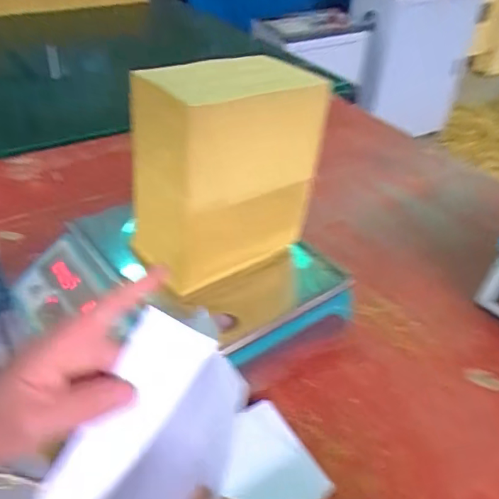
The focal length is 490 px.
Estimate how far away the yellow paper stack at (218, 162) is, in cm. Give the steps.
Endpoints: (201, 60), (200, 289)
Physical span ≈ 25.3 cm
Span in the image = √((201 − 200)² + (289 − 60)²) = 229 px
Distance = focal length × physical span / span in the image = 490 × 25.3 / 229 = 54.1 cm
